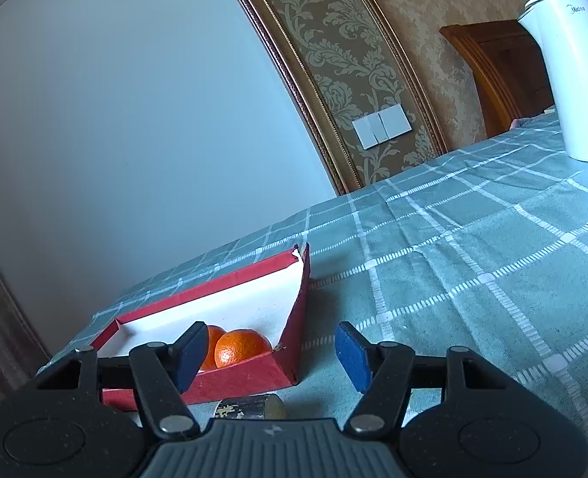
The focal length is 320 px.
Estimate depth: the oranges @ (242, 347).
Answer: 22 centimeters
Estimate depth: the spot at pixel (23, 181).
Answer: 84 centimeters
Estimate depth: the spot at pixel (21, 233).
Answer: 86 centimeters
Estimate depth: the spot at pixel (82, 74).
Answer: 80 centimeters
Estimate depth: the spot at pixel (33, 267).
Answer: 89 centimeters
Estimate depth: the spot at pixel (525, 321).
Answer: 16 centimeters
